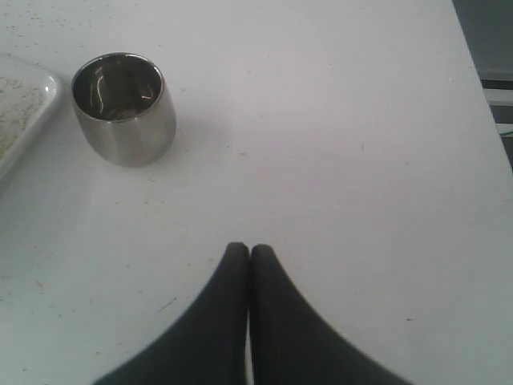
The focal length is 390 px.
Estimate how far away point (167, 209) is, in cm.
36.3
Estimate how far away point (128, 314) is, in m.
0.315
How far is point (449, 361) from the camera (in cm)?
30.5
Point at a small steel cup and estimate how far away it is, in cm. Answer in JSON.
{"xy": [122, 99], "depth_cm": 38.6}
